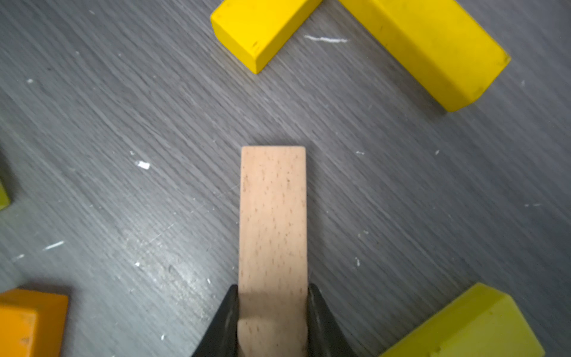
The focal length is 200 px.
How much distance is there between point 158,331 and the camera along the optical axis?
98 millimetres

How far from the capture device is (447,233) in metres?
0.103

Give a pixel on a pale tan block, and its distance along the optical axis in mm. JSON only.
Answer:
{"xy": [274, 216], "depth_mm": 86}

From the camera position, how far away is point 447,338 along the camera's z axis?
0.087 metres

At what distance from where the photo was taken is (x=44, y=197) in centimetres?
10.1

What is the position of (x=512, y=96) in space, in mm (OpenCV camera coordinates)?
(128, -42, 107)

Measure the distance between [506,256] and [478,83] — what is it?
0.271 feet

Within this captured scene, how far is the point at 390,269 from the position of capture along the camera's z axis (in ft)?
0.332

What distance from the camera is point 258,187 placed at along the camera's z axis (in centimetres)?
8.7

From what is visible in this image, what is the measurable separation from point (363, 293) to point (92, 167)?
150 mm

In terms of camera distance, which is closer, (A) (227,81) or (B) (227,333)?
(B) (227,333)

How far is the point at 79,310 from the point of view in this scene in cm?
9.8

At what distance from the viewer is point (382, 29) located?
10.0cm

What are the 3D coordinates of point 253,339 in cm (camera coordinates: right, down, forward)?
(-0.9, 5.9, 8.0)

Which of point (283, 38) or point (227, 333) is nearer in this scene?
point (227, 333)

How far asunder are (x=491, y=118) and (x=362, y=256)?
9.8 centimetres
